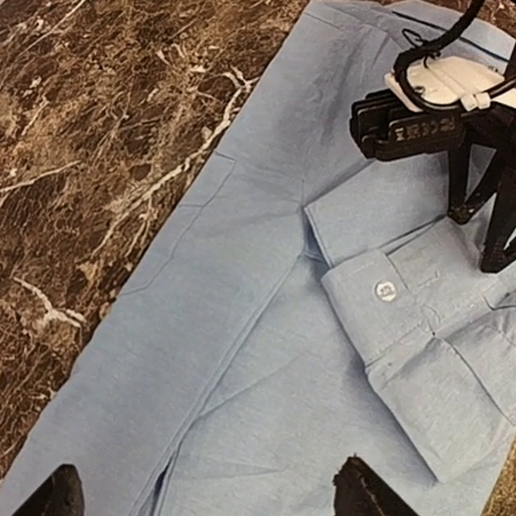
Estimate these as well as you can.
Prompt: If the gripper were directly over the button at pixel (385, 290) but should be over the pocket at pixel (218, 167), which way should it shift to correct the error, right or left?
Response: left

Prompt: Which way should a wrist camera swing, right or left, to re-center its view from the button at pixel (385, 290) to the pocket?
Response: left

